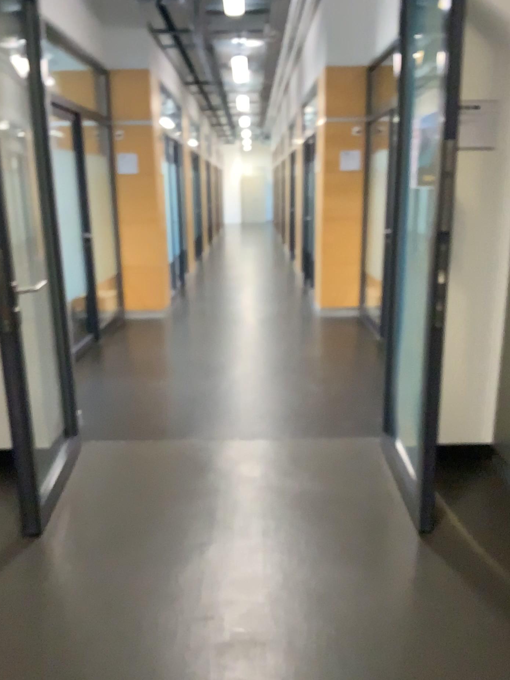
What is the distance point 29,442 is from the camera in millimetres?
2454

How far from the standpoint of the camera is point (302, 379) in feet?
14.8

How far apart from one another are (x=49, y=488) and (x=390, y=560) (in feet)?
5.13

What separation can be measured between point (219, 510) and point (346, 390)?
71.7 inches

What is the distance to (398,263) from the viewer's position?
3018mm

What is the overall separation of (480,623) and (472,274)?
1.61 m

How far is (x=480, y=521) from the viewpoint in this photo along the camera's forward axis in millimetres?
2599

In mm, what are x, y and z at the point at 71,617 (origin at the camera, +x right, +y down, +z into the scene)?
(-631, 954, 2044)

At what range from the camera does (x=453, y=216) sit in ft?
7.58

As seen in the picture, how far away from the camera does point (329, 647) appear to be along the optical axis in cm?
190

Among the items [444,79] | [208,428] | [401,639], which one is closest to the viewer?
[401,639]

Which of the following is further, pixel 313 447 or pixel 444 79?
pixel 313 447

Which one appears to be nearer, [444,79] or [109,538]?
[444,79]

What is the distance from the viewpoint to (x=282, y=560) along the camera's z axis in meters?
2.34

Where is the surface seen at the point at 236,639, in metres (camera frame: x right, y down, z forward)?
(-0.06, 0.98, 1.94)

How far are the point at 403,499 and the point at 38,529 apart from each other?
5.28 feet

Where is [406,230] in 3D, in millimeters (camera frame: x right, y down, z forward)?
(717, -519, 2824)

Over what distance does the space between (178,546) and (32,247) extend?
137 centimetres

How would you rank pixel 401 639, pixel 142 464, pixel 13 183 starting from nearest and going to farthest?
pixel 401 639 → pixel 13 183 → pixel 142 464

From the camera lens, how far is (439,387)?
2.41 meters

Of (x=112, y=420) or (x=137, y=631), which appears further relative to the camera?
(x=112, y=420)

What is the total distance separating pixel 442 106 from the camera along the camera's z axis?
212 cm

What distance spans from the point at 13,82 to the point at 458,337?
2331mm
